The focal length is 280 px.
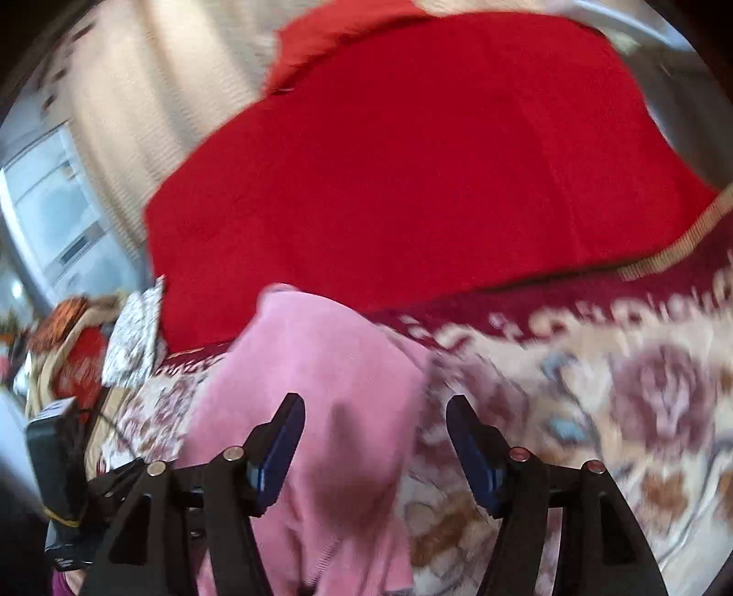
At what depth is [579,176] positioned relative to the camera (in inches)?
11.02

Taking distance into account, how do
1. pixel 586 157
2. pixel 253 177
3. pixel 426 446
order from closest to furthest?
pixel 426 446 → pixel 586 157 → pixel 253 177

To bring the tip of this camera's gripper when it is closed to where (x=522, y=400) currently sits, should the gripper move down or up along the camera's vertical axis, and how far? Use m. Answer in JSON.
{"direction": "down", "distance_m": 0.032}

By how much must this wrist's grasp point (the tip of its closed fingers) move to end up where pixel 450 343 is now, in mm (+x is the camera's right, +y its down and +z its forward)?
(86, -14, 177)

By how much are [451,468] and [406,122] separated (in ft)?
1.535

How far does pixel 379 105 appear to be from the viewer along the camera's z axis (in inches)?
14.69

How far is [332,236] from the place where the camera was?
454 mm

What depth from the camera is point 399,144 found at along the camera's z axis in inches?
14.96

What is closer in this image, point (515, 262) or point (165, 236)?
point (515, 262)

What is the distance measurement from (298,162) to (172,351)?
2.131 ft

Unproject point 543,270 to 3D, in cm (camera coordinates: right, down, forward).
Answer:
(23.1, -7.1, 32.6)

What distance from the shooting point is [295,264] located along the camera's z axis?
0.488m

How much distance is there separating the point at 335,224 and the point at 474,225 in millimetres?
225

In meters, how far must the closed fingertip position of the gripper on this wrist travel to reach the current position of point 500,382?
0.165

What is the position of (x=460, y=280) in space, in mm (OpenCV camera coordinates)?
(124, -59, 380)

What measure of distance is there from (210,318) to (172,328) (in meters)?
0.218

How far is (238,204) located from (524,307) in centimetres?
57.1

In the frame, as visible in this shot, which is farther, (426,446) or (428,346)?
(428,346)

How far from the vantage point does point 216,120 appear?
64.4 cm

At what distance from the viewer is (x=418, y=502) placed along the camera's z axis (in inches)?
7.23

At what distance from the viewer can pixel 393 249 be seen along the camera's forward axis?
1.366 feet

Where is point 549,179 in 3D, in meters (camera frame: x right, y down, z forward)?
(0.248, -0.201, 0.299)

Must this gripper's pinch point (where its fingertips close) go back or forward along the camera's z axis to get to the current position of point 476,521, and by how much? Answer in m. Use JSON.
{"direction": "forward", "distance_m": 0.026}

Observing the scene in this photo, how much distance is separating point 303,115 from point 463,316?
0.475 meters

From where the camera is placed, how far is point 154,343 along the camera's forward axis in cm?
65.6

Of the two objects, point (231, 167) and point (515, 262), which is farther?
point (231, 167)

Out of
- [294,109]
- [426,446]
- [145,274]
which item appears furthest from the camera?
[145,274]
